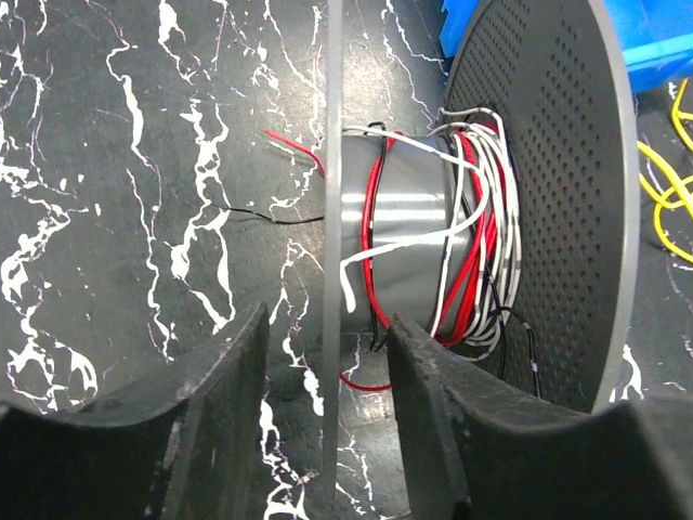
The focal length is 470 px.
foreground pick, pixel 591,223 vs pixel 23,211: pixel 591,223
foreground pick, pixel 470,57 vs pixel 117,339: pixel 470,57
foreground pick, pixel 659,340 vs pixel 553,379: pixel 553,379
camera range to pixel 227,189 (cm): 29.7
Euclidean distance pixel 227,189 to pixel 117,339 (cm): 11.6
